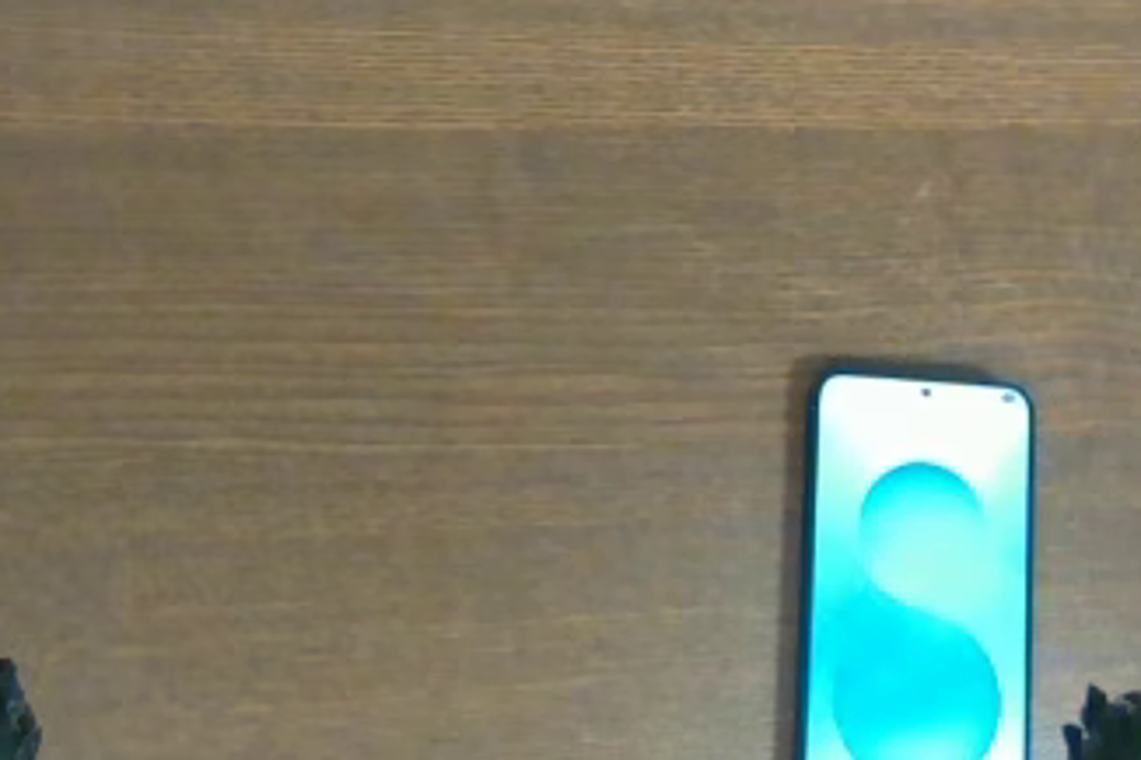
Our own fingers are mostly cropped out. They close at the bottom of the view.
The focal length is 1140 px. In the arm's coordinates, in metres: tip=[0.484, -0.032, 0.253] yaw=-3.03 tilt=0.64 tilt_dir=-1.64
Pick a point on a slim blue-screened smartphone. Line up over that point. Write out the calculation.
Slim blue-screened smartphone: at (925, 439)
Going straight down, the gripper lands at: (455, 595)
Offset right in the image ≈ 0.151 m
Offset up in the image ≈ 0.051 m
Image right, in the arm's axes = (cos(yaw), sin(yaw)) = (cos(-3.03), sin(-3.03)) = (-0.994, -0.111)
Image up, in the arm's axes = (-sin(yaw), cos(yaw)) = (0.111, -0.994)
Move = offset right × image right + offset up × image up = 0.151 × (-0.994, -0.111) + 0.051 × (0.111, -0.994) = (-0.144, -0.067) m
New position = tip + move = (0.484, -0.032) + (-0.144, -0.067) = (0.340, -0.099) m
Length of the move = √((-0.144)² + (-0.067)²) = 0.159 m
Lined up before moving (within 0.02 m)? 0.159 ≥ 0.02, so no
